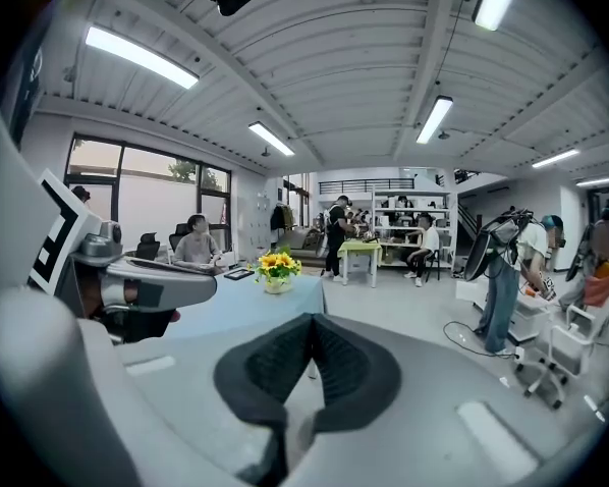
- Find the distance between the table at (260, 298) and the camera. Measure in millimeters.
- approximately 616 millimeters
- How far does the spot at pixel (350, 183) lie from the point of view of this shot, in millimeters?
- approximately 5118 millimeters
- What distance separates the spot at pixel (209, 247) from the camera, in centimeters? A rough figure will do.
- approximately 194 centimeters
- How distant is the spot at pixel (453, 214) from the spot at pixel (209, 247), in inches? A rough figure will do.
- approximately 188 inches
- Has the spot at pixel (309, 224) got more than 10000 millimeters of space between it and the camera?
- no
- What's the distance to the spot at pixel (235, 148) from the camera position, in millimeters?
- approximately 3131 millimeters
